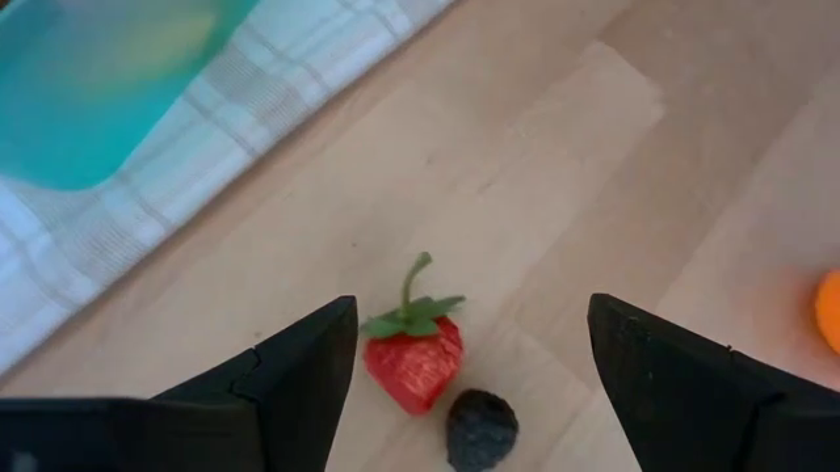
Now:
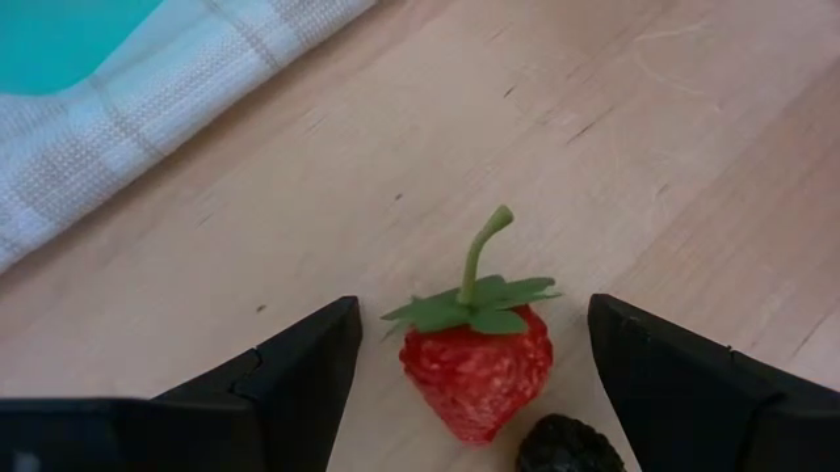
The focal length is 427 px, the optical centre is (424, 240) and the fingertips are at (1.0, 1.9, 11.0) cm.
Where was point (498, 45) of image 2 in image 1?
[421, 127]
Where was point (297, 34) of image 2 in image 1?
[270, 132]
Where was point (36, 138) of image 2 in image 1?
[82, 223]
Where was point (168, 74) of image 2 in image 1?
[178, 169]
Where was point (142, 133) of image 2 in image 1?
[163, 213]
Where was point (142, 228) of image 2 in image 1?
[164, 284]
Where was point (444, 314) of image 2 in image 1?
[388, 327]
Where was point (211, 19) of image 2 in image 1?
[206, 124]
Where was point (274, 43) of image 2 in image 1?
[255, 141]
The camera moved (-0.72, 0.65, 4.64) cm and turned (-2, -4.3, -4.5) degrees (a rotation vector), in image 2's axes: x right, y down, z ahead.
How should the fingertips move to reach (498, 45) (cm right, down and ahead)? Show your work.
Match in image 1: (421, 127)
Lens distortion: small
Corrected for the turn = (421, 127) rotated by (2, 4.3, 4.5) degrees = (463, 112)
Parallax in y = 112 - 45 = 67 px
Pixels from centre = 112 - 240 = -128 px
Depth = (focal length * move down - pixels from centre * move ahead) / parallax = (427 * 0.65 - (-128) * 4.64) / 67 = (277.55 - (-593.92)) / 67 = 871.47 / 67 = 13.0 cm
Right of the camera = (x - centre x) * depth / focal length = (498 - 424) * 13.0 / 427 = 2.3 cm
Down from the camera = (y - centre y) * depth / focal length = (45 - 240) * 13.0 / 427 = -5.9 cm
Offset = (right, down, depth) - fingertips = (2.3, -5.9, 13.0) - (1.0, 1.9, 11.0) = (1.3, -7.8, 2.0) cm
Would closing now pinch that exact spot? no
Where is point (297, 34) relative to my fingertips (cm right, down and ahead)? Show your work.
Match in image 1: (270, 132)
Lens distortion: small
Corrected for the turn = (270, 132) rotated by (2, 4.3, 4.5) degrees = (313, 108)
Parallax in y = 108 - 34 = 74 px
Pixels from centre = 108 - 240 = -132 px
Depth = (focal length * move down - pixels from centre * move ahead) / parallax = (427 * 0.65 - (-132) * 4.64) / 74 = (277.55 - (-612.48)) / 74 = 890.03 / 74 = 12.0 cm
Right of the camera = (x - centre x) * depth / focal length = (297 - 424) * 12.0 / 427 = -3.6 cm
Down from the camera = (y - centre y) * depth / focal length = (34 - 240) * 12.0 / 427 = -5.8 cm
Offset = (right, down, depth) - fingertips = (-3.6, -5.8, 12.0) - (1.0, 1.9, 11.0) = (-4.6, -7.7, 1.0) cm
Would closing now pinch that exact spot? no
